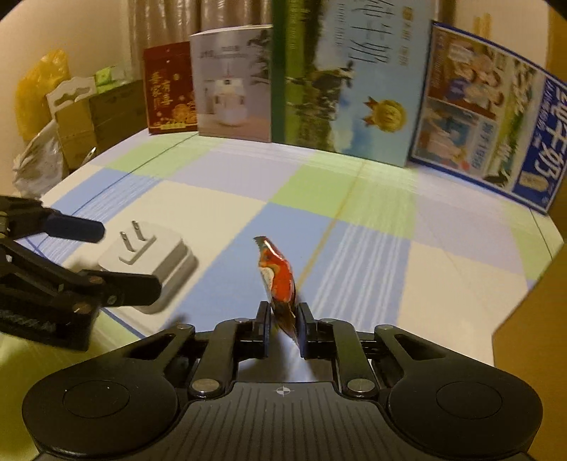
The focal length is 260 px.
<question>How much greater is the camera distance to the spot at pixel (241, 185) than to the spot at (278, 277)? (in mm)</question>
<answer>150</answer>
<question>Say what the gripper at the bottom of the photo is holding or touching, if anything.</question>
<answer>It is holding a small, thin object with reddish-brown and white colouring.</answer>
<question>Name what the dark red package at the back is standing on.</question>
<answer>The table with the pastel checked surface</answer>
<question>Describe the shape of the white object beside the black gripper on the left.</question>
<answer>A square with rounded corners</answer>
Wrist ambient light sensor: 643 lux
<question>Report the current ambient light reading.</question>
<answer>643 lux</answer>
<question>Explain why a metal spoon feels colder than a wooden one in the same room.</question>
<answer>Metal conducts heat away from your hand faster than wood does.</answer>
